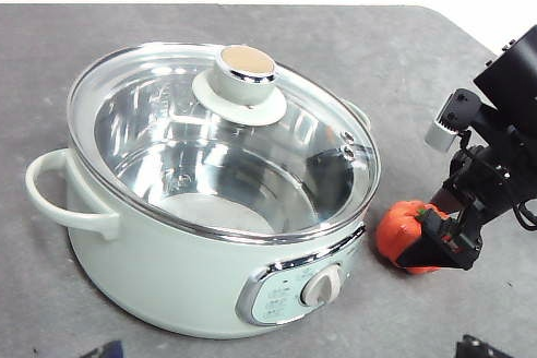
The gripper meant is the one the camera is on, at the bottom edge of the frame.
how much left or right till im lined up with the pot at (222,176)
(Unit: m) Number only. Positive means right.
-0.073
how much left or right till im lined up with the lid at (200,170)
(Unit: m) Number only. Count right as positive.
-0.095
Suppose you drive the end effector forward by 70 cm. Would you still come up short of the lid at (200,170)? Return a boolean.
False
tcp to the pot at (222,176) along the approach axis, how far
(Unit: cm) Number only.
40.0
